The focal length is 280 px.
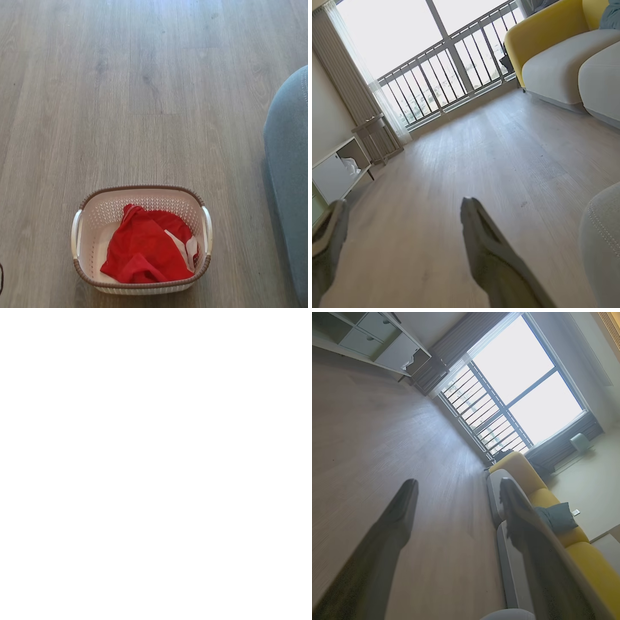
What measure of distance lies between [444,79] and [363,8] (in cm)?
143.6

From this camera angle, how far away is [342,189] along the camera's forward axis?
2.066 metres

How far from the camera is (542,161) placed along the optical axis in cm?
151.5

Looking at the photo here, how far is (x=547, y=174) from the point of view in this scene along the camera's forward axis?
138.6cm

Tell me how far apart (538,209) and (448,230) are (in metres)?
0.401

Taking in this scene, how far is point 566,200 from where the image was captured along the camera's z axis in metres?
1.145

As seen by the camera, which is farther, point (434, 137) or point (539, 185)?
point (434, 137)

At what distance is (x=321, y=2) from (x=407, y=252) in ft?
11.739

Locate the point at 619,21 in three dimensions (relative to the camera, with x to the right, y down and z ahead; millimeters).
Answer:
(780, -684, 1650)

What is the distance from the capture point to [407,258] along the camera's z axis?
3.982 feet

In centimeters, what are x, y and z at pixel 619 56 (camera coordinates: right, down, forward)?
(57.5, -37.2, 122.1)

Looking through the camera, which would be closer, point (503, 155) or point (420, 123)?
point (503, 155)

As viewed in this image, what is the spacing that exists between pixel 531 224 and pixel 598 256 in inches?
25.69

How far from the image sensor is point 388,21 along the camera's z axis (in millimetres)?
3609

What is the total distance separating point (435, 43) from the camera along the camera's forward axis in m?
3.670

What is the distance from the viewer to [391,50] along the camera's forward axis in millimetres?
3703

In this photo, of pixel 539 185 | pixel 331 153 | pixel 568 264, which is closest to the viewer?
pixel 568 264

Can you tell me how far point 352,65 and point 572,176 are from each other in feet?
10.132

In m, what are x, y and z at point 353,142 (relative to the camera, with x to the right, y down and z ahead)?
(-1.094, -0.115, 2.618)

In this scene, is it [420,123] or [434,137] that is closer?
[434,137]

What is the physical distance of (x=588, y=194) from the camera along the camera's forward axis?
1124 mm

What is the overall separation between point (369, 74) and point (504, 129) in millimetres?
2172

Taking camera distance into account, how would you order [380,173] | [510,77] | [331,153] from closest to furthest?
[331,153], [380,173], [510,77]
